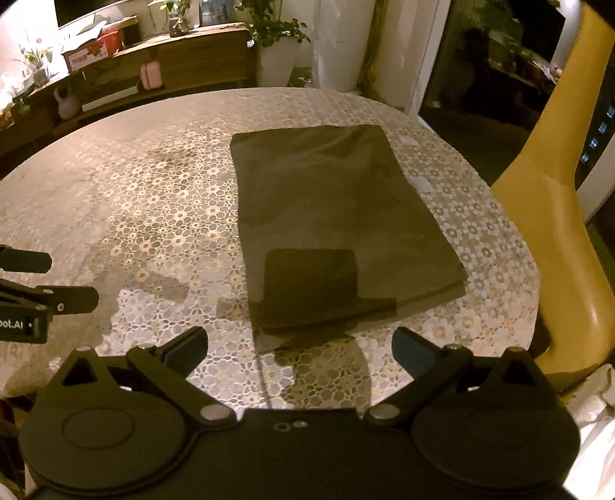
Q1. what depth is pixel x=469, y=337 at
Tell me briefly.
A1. Looks like 30.2 centimeters.

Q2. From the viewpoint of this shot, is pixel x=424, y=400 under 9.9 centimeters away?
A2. Yep.

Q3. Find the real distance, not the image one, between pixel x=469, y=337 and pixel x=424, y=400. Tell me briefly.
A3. Straight line: 29.7 centimeters.

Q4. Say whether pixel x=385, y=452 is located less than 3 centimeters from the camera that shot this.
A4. Nope.

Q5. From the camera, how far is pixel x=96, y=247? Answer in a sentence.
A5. I'd estimate 34.1 centimeters.

